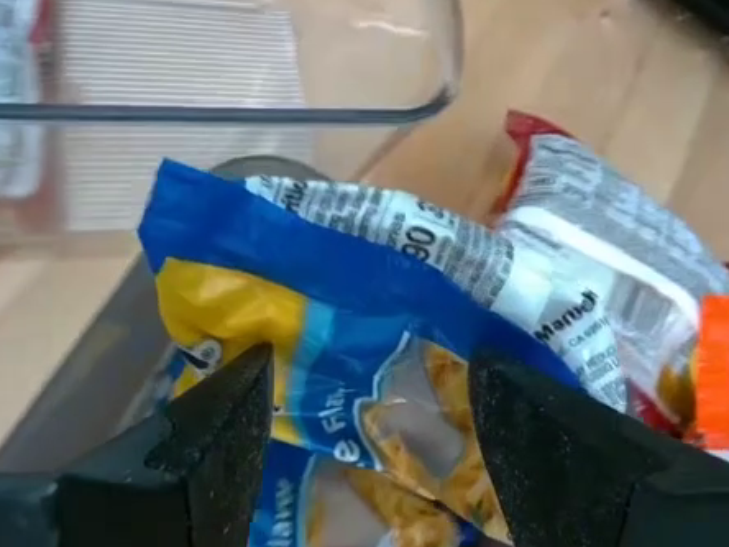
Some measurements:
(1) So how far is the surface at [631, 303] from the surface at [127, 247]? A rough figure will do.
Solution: 20 cm
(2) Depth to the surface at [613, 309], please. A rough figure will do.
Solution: 22 cm
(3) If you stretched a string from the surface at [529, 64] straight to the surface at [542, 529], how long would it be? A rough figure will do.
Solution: 29 cm
